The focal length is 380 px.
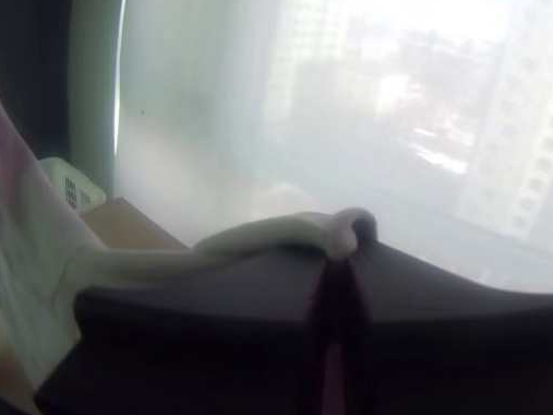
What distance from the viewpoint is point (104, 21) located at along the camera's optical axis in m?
1.276

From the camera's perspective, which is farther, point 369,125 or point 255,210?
point 255,210

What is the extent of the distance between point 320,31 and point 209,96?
394mm

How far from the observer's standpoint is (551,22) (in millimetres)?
465

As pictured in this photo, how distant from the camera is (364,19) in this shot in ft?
2.238

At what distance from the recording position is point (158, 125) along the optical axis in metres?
1.197

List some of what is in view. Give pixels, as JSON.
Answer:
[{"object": "shirt", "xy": [10, 205]}]

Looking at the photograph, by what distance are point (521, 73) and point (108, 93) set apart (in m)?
1.419

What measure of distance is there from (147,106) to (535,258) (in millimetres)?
1218

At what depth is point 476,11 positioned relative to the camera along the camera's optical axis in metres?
0.545

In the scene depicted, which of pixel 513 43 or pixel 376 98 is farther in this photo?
pixel 376 98

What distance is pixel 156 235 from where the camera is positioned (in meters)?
0.950

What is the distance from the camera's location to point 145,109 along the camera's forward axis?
1.224 m

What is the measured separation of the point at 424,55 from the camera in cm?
63.7

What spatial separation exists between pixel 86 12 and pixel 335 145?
133.3 centimetres

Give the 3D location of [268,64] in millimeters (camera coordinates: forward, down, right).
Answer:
(864, -342, -25)

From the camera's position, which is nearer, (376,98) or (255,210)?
(376,98)

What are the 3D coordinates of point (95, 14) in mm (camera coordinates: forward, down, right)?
(1311, -761, -810)
